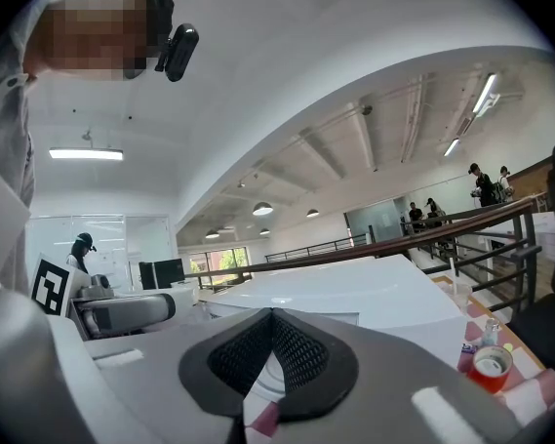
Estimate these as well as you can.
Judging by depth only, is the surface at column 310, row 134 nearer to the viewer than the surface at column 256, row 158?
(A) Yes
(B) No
B
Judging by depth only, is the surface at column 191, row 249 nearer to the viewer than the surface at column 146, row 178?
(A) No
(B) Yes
A
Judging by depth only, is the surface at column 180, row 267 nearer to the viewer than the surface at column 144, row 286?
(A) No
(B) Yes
A
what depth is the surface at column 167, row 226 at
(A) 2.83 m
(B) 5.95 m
A
